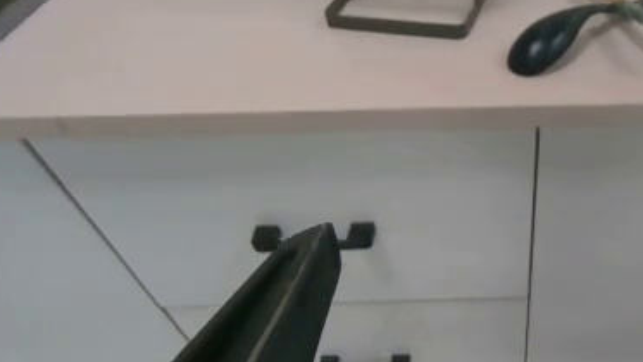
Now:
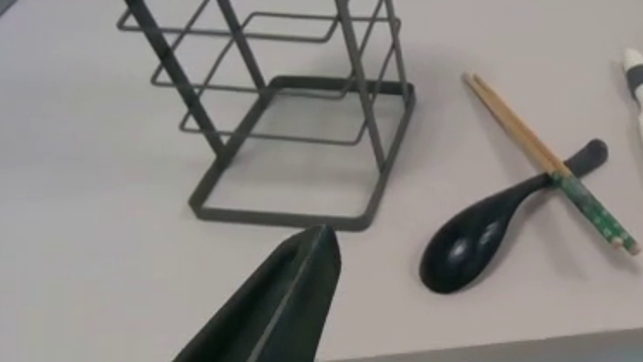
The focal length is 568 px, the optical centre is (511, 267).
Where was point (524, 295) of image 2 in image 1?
[589, 80]
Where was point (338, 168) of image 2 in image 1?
[441, 2]
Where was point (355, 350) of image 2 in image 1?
[451, 103]
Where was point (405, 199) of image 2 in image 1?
[494, 22]
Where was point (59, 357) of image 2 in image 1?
[232, 98]
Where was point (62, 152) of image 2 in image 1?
out of view
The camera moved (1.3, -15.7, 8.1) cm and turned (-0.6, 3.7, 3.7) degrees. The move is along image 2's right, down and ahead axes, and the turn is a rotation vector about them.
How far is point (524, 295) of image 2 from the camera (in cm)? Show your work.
Same point in image 1: (589, 80)
Lens distortion: small
With the camera's turn undone = (589, 80) rotated by (0.6, -3.7, -3.7) degrees = (540, 71)
Shift in y = 71 - 295 = -224 px
Pixels from centre = 71 - 267 = -196 px
Depth = (focal length * move down - pixels from centre * move ahead) / shift = (568 * (-15.7) - (-196) * 8.1) / (-224) = (-8917.6 - (-1587.6)) / (-224) = -7330 / (-224) = 32.7 cm
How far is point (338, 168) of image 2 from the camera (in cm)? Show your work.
Same point in image 1: (441, 2)
Lens distortion: small
With the camera's turn undone = (441, 2) rotated by (0.6, -3.7, -3.7) degrees = (385, -2)
Shift in y = -2 - 168 = -170 px
Pixels from centre = -2 - 267 = -269 px
Depth = (focal length * move down - pixels from centre * move ahead) / shift = (568 * (-15.7) - (-269) * 8.1) / (-170) = (-8917.6 - (-2178.9)) / (-170) = -6738.7 / (-170) = 39.6 cm
